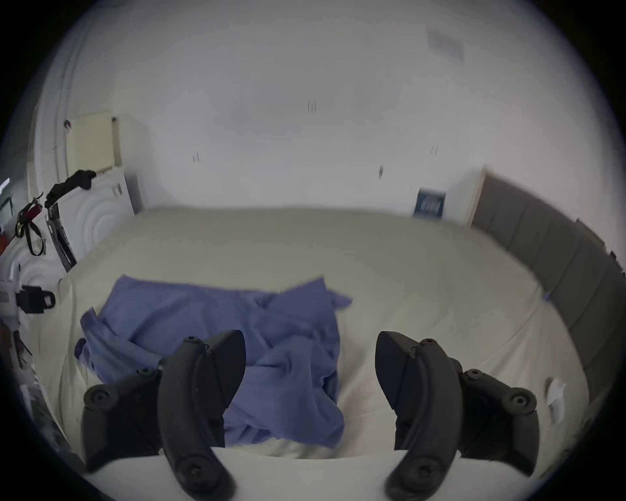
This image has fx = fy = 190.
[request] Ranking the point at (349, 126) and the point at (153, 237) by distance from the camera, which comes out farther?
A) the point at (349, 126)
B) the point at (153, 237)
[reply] A)
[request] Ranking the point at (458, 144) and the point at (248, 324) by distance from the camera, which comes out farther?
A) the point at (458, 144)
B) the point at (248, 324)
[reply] A)
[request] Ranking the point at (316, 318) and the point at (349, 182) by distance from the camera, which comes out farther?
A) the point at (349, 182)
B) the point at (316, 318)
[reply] A)
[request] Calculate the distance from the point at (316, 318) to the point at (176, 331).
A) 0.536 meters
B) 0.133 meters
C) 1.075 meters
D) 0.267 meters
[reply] D)
